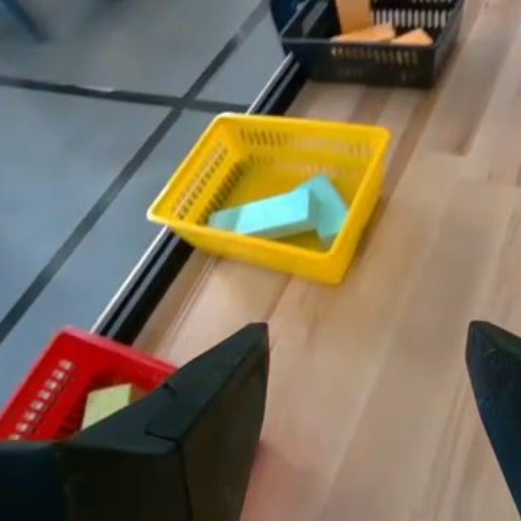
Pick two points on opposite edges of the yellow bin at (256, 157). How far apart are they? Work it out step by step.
Real size ≈ 11.5 cm
Edges: (248, 261), (285, 118)
Apparent size = √((285 − 248)² + (261 − 118)²) = 148 px
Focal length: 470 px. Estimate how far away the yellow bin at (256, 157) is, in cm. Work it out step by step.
Distance from the camera = focal length × real size ÷ apparent size = 470 × 11.5 ÷ 148 = 36.5 cm
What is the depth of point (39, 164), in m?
2.141
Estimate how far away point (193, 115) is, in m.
2.023
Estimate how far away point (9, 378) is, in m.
1.496
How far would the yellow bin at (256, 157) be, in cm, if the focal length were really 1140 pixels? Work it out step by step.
Distance from the camera = focal length × real size ÷ apparent size = 1140 × 11.5 ÷ 148 = 88.6 cm
